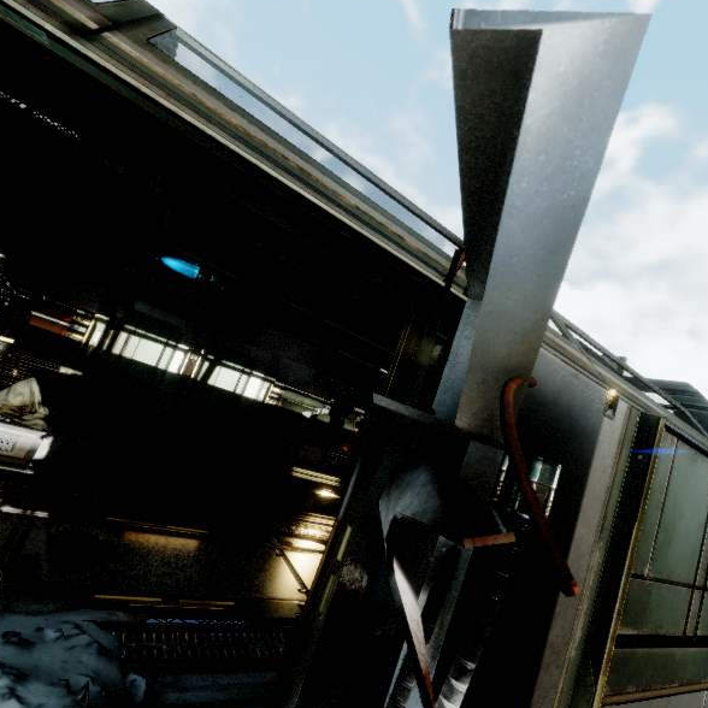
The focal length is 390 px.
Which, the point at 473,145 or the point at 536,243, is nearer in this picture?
the point at 536,243

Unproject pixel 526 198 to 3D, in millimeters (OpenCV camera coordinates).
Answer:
(316, -285, 696)

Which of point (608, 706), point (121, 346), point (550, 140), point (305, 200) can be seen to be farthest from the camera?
point (121, 346)

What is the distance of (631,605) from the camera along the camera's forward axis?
2484mm

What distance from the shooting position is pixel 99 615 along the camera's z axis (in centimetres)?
345

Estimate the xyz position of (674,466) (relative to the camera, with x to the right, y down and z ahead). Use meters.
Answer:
(2.27, 0.80, 2.70)

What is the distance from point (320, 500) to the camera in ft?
28.3

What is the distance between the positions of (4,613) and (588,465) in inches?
178

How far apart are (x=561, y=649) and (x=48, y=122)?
7.49 metres

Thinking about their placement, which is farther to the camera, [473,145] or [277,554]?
[277,554]

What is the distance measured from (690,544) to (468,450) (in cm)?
319

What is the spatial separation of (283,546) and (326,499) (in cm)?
254

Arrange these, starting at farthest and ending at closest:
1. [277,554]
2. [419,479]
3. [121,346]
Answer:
1. [121,346]
2. [277,554]
3. [419,479]

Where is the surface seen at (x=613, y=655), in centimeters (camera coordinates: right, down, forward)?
(162, 188, 240)

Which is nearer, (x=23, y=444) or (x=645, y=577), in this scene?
(x=645, y=577)

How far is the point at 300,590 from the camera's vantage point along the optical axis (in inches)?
202

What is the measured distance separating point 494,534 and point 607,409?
225cm

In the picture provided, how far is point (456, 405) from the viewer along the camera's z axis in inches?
67.0

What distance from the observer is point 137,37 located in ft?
5.17

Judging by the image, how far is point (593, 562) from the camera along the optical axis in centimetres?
251

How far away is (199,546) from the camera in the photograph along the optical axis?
536cm

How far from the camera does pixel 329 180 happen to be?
1941 mm

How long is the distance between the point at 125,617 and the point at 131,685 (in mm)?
885
